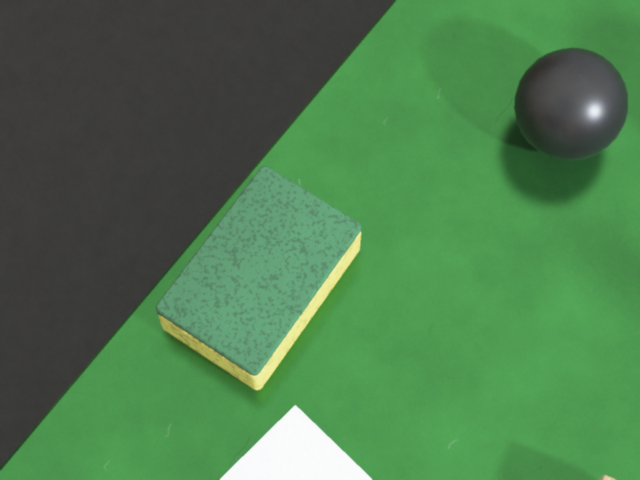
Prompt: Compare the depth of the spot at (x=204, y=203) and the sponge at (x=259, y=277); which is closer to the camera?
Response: sponge at (x=259, y=277)

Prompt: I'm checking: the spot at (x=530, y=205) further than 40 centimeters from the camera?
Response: Yes

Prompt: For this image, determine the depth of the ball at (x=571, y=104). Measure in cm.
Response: 72.7

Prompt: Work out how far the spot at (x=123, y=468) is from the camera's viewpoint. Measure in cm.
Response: 71.2

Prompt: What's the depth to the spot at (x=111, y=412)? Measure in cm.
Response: 72.4

